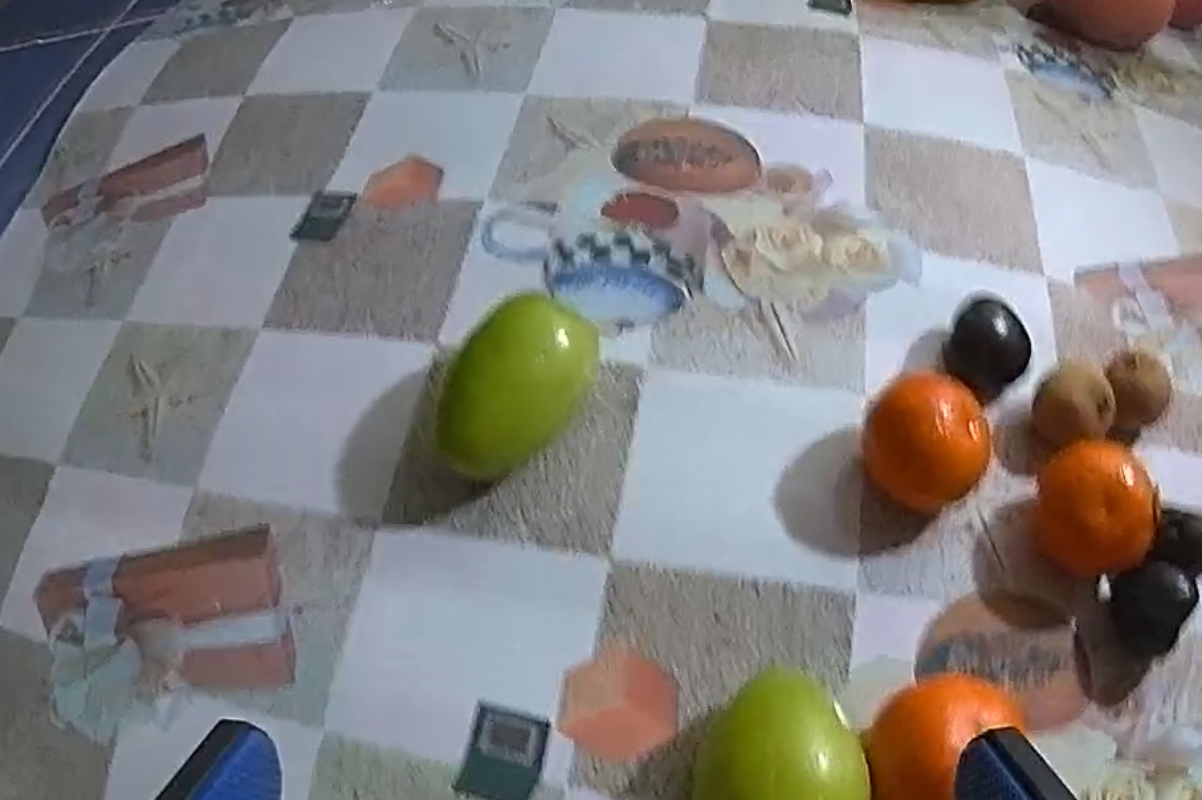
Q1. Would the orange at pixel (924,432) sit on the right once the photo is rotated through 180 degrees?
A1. no

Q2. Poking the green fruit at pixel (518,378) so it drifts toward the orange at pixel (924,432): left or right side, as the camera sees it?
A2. left

